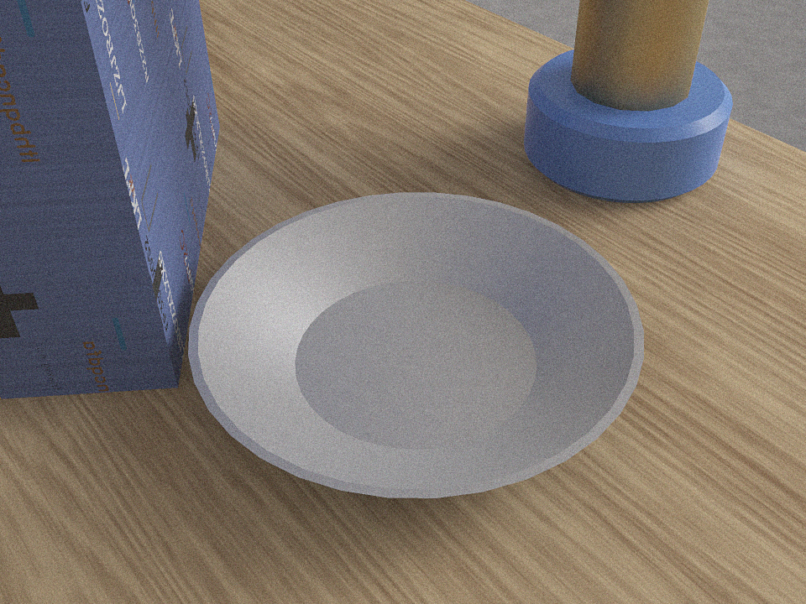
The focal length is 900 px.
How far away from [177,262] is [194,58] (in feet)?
0.342

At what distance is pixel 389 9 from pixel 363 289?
10.43 inches

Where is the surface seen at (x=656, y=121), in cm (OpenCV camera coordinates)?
(10.0, -7.1, 35.3)

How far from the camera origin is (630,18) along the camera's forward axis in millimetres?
337

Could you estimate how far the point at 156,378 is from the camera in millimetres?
289

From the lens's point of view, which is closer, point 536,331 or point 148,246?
point 148,246

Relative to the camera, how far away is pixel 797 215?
36.4 cm

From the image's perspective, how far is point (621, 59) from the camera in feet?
1.142

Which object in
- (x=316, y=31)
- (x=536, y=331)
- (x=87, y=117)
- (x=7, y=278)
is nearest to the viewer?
(x=87, y=117)

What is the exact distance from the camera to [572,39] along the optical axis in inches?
102.13

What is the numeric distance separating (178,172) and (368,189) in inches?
3.66

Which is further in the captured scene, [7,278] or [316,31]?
[316,31]

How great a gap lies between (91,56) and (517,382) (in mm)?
158

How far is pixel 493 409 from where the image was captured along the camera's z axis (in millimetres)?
279

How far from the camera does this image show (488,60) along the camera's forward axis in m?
0.475

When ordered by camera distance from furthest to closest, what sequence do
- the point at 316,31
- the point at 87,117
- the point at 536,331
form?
1. the point at 316,31
2. the point at 536,331
3. the point at 87,117

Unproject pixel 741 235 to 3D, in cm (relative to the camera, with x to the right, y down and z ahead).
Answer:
(13.4, -2.6, 35.4)

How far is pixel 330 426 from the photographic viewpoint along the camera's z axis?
274mm

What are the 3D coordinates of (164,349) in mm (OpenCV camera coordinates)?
(-75, 15, 281)

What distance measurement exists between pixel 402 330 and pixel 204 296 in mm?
67

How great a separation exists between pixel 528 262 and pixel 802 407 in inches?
3.98

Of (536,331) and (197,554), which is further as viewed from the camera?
(536,331)

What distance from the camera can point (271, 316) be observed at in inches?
12.01
